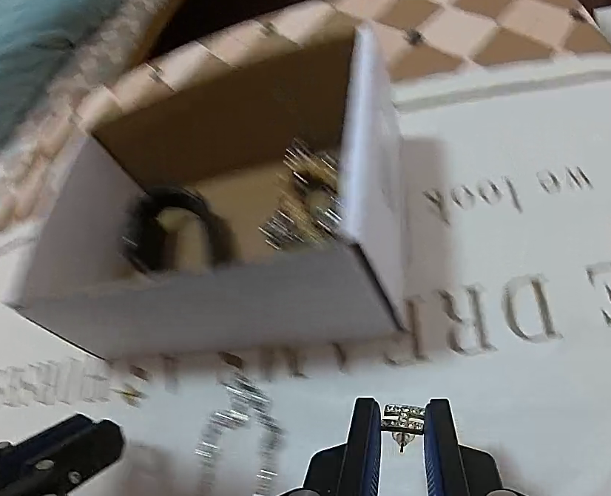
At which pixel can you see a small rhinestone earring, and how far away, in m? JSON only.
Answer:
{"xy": [403, 417], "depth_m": 0.124}

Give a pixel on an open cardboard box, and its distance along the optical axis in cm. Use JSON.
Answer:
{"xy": [213, 312], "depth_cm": 17.3}

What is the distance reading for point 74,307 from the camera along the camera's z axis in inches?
7.10

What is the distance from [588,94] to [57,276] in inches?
12.15

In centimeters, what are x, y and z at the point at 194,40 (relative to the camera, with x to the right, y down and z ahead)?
(-43.7, -76.6, 154.0)

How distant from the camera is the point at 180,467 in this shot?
0.617 feet

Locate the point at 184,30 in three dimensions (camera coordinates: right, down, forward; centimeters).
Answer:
(-51.7, -86.6, 164.4)

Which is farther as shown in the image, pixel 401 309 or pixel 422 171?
pixel 422 171

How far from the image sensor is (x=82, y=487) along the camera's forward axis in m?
0.204

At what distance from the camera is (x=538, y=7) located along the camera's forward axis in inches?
10.71

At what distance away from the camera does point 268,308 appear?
0.167m

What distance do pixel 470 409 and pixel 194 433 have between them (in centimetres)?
12.4

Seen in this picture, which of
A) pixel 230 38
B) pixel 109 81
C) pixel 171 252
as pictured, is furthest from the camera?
pixel 109 81

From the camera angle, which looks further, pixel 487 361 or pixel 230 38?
pixel 230 38

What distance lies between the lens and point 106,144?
0.865 ft

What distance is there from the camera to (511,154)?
209 mm

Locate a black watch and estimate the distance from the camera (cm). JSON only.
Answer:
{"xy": [169, 230], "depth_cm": 27.1}

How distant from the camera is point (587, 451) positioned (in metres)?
0.127

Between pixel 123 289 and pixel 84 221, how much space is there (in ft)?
0.362

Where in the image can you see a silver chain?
(247, 399)

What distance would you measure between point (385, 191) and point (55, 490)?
169 millimetres
